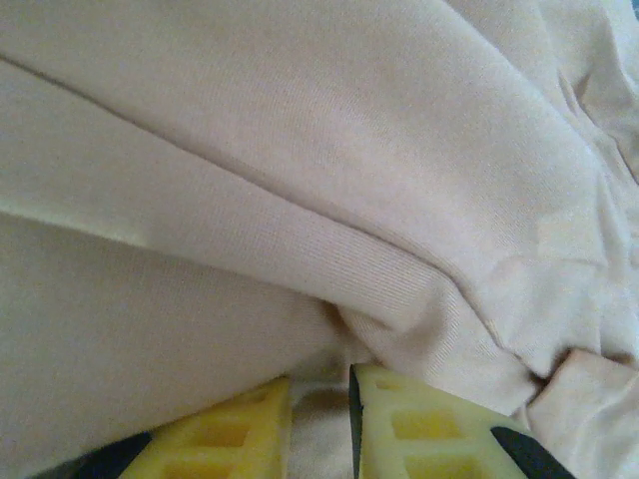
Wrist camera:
Of the two, the point at (43, 299) and the point at (587, 79), which one is farther back?
(A) the point at (587, 79) (B) the point at (43, 299)
Answer: (A) the point at (587, 79)
Estimate the real-world distance between the point at (587, 79) and the inside-out t-shirt located at (329, 180).
(A) 0.103 m (B) 0.226 m (C) 0.153 m (D) 0.334 m
Answer: (A) 0.103 m
Distance of the point at (421, 67) from the lens?
(A) 0.079 m (B) 0.163 m
Answer: (A) 0.079 m
What's the depth of the point at (505, 395) in this frame?
(A) 0.065 m (B) 0.118 m (C) 0.216 m
Answer: (B) 0.118 m
